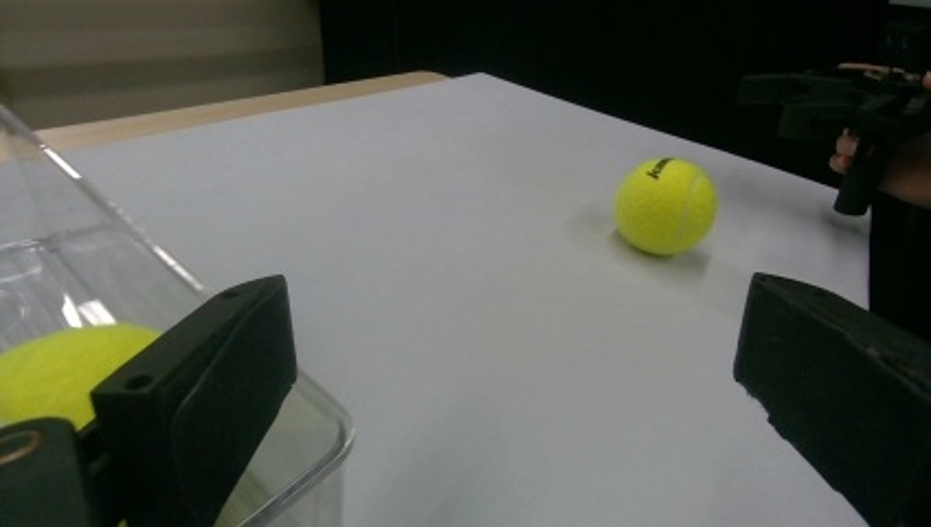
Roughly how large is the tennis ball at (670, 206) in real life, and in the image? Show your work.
True size ~ 6.2 cm
Endpoints: (615, 206), (716, 206)
Apparent size = 716 - 615 = 101 px
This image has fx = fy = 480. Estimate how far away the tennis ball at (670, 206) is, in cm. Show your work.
Depth = focal length * true size / apparent size = 480 * 6.2 / 101 = 29.5 cm
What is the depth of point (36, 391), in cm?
10.9
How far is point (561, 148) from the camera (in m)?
0.49
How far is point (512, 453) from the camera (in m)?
0.19
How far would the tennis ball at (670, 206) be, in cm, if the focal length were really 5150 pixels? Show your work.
Depth = focal length * true size / apparent size = 5150 * 6.2 / 101 = 316.1 cm
